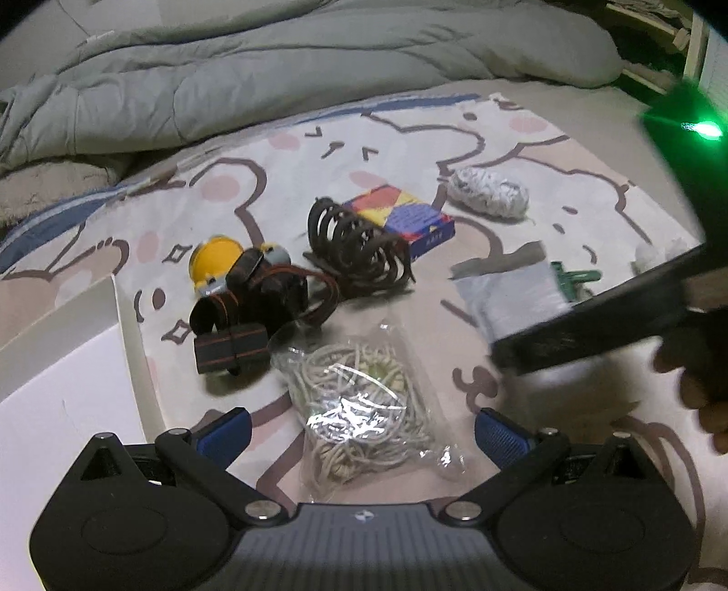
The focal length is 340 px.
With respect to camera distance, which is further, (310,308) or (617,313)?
(310,308)

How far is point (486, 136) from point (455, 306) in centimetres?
33.3

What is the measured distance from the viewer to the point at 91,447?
7.0 centimetres

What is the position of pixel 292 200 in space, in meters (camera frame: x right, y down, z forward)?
(-0.072, -0.134, 0.323)

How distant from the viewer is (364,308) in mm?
246

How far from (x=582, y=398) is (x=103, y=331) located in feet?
1.293

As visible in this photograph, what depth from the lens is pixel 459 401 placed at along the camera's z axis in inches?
7.92

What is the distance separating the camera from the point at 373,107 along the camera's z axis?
0.459 m

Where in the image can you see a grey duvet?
(295, 73)

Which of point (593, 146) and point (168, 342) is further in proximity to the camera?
point (593, 146)

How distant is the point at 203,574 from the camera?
0.131 ft

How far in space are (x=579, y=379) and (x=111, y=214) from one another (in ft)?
1.743

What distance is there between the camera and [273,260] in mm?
228

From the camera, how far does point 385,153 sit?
0.368 metres

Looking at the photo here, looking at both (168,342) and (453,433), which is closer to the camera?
(453,433)

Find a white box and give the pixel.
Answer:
(68, 364)

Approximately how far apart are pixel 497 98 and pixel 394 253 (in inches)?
18.08

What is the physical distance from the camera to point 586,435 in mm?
178

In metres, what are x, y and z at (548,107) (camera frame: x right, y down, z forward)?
(0.395, -0.479, 0.525)
